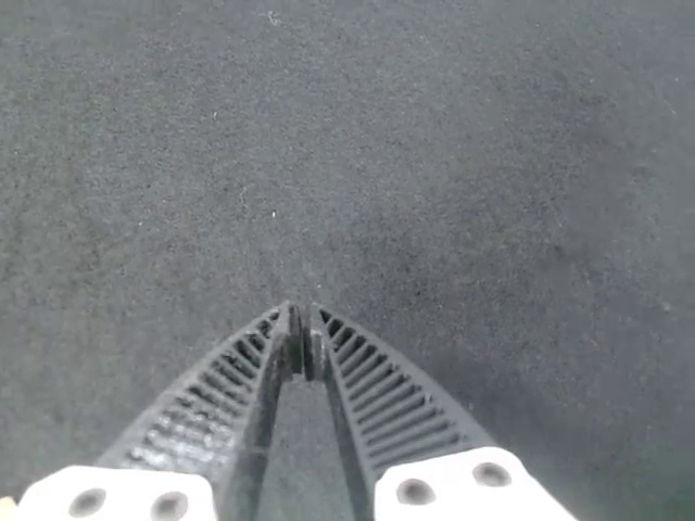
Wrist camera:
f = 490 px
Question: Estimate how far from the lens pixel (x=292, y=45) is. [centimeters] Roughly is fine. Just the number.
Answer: 20

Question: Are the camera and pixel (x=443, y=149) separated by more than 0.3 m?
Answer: Nope

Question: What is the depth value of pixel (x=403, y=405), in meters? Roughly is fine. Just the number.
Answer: 0.09

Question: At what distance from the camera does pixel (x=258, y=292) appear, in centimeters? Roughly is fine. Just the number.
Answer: 17

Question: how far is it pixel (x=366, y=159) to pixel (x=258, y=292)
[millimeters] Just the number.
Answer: 63

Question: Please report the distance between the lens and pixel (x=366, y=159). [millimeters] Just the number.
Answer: 183

